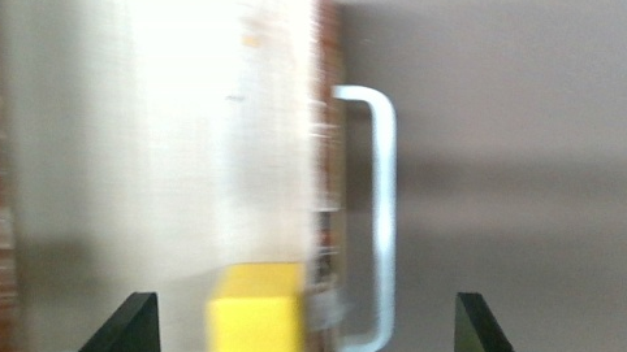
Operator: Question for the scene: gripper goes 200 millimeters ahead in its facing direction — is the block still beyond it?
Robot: No
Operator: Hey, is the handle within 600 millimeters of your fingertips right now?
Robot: Yes
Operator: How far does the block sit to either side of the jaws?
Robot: Left: 37 millimeters
